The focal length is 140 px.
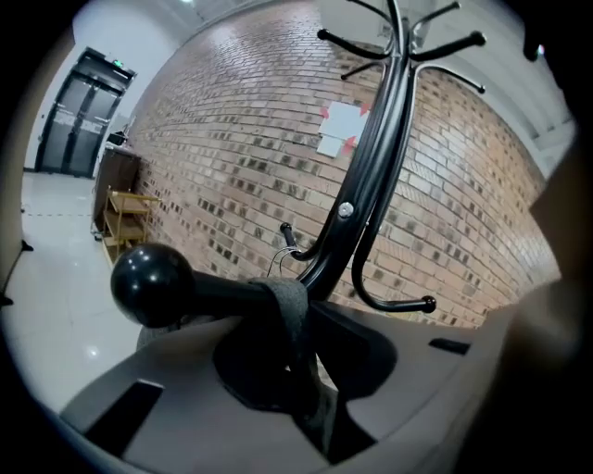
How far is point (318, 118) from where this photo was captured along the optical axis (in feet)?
1.725

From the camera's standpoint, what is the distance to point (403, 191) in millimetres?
465

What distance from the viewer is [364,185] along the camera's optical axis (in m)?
0.109

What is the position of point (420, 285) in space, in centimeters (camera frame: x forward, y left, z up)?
(46.0, -51.2, -20.9)

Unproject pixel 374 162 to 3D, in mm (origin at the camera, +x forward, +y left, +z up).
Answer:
(107, -68, 66)

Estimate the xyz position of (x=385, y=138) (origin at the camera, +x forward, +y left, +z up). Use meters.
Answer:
(0.103, -0.082, 0.092)

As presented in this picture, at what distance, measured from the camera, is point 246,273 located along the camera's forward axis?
635mm

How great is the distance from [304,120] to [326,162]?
0.252 metres

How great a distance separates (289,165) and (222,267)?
1.960ft

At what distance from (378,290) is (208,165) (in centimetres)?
107.1

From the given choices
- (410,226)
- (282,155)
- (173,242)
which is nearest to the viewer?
(410,226)

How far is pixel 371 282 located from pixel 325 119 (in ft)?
2.405

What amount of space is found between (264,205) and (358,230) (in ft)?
1.770

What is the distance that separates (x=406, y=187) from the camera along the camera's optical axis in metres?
0.461

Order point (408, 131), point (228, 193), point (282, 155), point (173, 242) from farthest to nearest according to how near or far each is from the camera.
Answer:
point (173, 242) → point (228, 193) → point (282, 155) → point (408, 131)

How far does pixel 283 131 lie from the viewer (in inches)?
22.45

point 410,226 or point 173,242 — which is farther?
point 173,242

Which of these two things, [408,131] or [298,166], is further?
[298,166]

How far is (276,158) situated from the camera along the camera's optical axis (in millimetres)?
582

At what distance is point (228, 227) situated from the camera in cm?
65.1

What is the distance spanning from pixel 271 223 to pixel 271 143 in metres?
0.390

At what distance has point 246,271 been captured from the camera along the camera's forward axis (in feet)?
2.079
